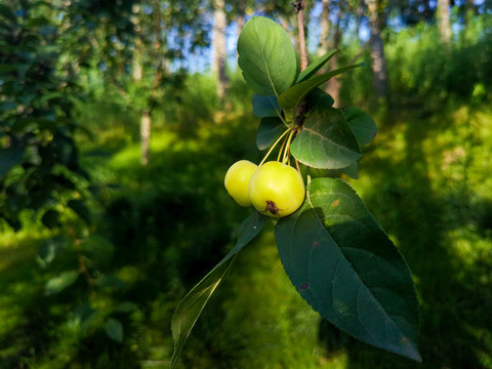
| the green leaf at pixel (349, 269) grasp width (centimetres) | 3.9 |
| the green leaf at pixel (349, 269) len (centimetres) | 7.6 |
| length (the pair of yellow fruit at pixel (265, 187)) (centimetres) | 3.5 |
